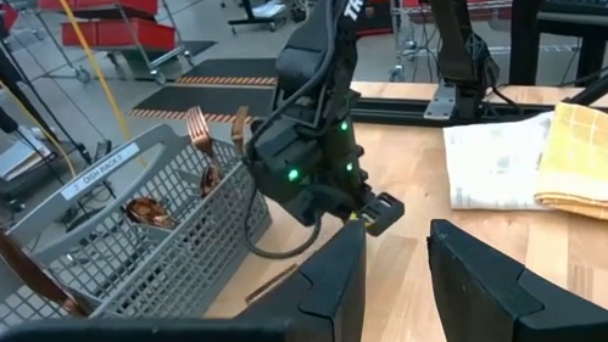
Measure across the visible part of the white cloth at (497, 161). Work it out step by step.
Real size: about 13.7 cm
Edge pixels: (446, 161), (539, 161)
Size in the image = 539 - 446 = 93 px
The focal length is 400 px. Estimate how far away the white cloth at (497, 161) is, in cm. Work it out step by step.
Depth = focal length * real size / size in the image = 400 * 13.7 / 93 = 58.9 cm
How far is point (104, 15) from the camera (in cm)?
335.2
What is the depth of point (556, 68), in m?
2.443
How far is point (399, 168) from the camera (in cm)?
68.8
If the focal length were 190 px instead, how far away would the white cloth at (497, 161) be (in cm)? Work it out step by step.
Depth = focal length * real size / size in the image = 190 * 13.7 / 93 = 28.0 cm
